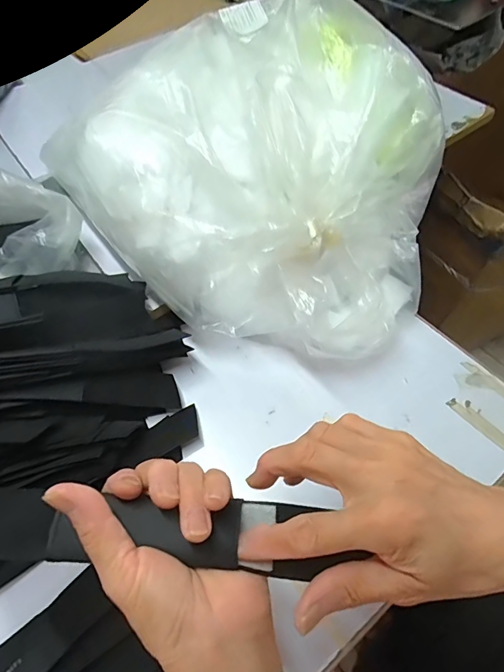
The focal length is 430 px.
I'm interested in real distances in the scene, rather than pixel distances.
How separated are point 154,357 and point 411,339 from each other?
268 mm

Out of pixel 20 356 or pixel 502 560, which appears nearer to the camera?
pixel 502 560

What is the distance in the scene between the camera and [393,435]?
0.25 m

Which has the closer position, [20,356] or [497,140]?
[20,356]

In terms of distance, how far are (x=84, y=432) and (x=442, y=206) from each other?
32.12 inches

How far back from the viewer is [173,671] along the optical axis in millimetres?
200

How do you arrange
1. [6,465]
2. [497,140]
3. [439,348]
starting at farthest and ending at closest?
[497,140]
[439,348]
[6,465]

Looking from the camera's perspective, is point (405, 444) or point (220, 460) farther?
point (220, 460)

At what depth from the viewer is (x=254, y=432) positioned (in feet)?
1.37

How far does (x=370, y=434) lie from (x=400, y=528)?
6.6 centimetres

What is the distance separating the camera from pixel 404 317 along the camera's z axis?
452 millimetres

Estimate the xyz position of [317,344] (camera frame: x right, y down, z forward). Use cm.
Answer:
(6.0, 0.8, 39.3)

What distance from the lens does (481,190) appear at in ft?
5.08

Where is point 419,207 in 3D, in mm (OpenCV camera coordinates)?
(200, -153, 509)

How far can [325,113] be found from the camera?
1.325 feet

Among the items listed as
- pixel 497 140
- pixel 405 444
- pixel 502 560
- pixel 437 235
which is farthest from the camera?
pixel 497 140

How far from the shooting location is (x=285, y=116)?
1.233 ft

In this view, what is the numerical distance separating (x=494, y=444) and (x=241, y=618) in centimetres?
30.1

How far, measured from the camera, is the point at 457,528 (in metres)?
0.20

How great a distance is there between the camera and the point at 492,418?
0.41 m

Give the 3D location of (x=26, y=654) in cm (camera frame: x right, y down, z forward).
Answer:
(-16.5, 23.3, 30.8)

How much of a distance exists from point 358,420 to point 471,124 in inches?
23.00

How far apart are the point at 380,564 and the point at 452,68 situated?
0.95 metres
